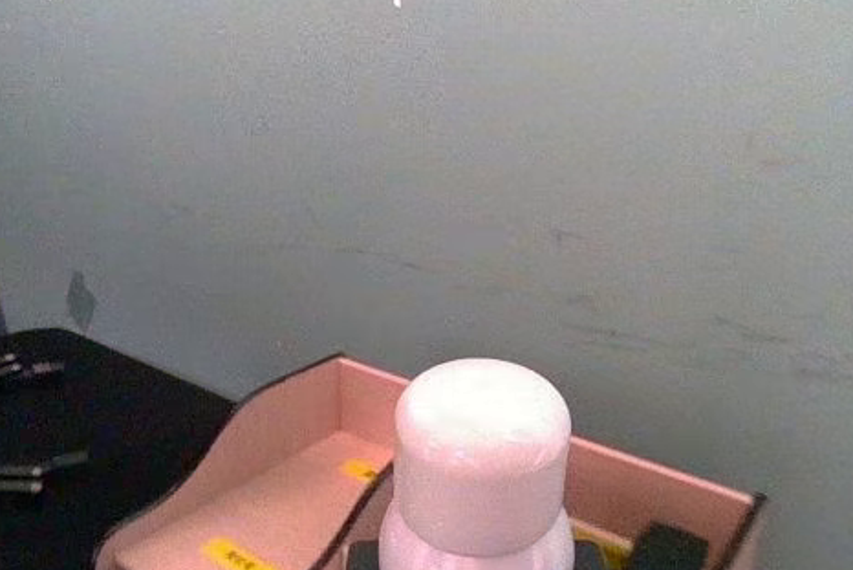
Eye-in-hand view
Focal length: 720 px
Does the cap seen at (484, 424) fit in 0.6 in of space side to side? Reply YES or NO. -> NO
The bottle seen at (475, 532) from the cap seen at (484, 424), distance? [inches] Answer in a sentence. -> The actual distance between the bottle seen at (475, 532) and the cap seen at (484, 424) is close to 0.8 in.
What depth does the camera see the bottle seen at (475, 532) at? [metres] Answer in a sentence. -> In this image, the depth of the bottle seen at (475, 532) is roughly 0.127 m.
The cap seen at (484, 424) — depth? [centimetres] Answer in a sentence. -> Looking through the camera, the cap seen at (484, 424) is about 12.5 cm away.
